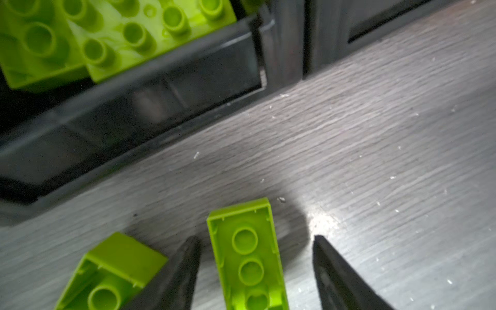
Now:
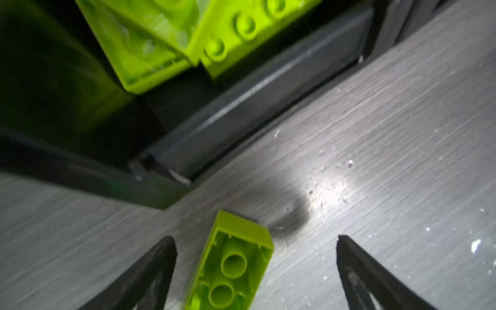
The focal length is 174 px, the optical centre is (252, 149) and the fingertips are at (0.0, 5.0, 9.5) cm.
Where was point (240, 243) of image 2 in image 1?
[114, 276]
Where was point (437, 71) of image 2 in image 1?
[397, 110]
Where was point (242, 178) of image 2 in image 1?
[152, 199]
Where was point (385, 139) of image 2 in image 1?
[328, 178]
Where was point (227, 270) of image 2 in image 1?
[97, 305]
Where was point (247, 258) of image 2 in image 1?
[121, 295]
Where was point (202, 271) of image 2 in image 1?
[63, 302]
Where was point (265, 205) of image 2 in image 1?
[176, 233]
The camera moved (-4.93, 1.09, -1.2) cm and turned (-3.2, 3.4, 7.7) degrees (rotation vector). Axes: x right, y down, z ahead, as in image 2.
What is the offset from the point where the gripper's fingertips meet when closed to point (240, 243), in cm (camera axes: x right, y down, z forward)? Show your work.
Same point in image 1: (114, 276)
Lens distortion: small
Without the rotation = (114, 276) rotated by (3.2, -3.4, -7.7) degrees = (121, 285)
Disparity in x = 121 − 240 = -119 px
Pixels from centre = 121 − 252 = -131 px
Depth = (focal length × move right − pixels from centre × move ahead) / disparity = (174 × (-4.93) − (-131) × (-1.2)) / (-119) = (-857.82 − 157.2) / (-119) = -1015.02 / (-119) = 8.5 cm
Right of the camera ≈ -0.6 cm
Down from the camera ≈ 4.4 cm
From the fingertips = (right, down, depth) − fingertips = (-0.6, 4.4, 8.5) − (0.0, 5.0, 9.5) = (-0.6, -0.6, -1.0) cm
Between the fingers? maybe
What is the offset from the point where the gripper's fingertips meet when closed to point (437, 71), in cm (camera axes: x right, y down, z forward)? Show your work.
Same point in image 1: (397, 110)
Lens distortion: small
Without the rotation = (397, 110) rotated by (3.2, -3.4, -7.7) degrees = (376, 84)
Disparity in x = 376 − 437 = -61 px
Pixels from centre = 376 − 252 = 124 px
Depth = (focal length × move right − pixels from centre × move ahead) / disparity = (174 × (-4.93) − 124 × (-1.2)) / (-61) = (-857.82 − (-148.8)) / (-61) = -709.02 / (-61) = 11.6 cm
Right of the camera ≈ 12.4 cm
Down from the camera ≈ -4.9 cm
From the fingertips = (right, down, depth) − fingertips = (12.4, -4.9, 11.6) − (0.0, 5.0, 9.5) = (12.4, -9.9, 2.1) cm
Between the fingers? no
